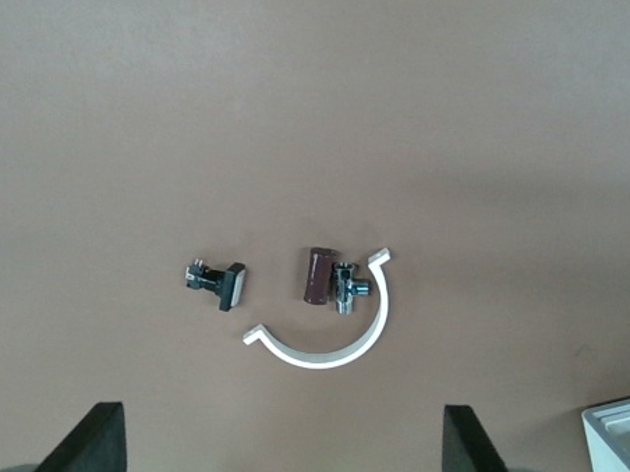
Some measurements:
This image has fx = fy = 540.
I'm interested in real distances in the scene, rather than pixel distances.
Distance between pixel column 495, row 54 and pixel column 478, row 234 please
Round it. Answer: 20 cm
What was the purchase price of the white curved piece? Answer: The photo cannot show that.
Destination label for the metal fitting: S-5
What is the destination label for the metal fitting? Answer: S-5
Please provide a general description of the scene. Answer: Several small objects lie on a plain brownish surface, including a white curved piece, a dark reddish-brown cylinder, a shiny metal fitting and a black part with a pale face. Two dark gripper fingers are visible at the bottom edge, and part of a pale, box-like object appears in the lower right corner.
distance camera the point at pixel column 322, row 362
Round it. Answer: 64 cm
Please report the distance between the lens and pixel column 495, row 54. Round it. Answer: 57 cm
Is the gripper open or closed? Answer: It is open.
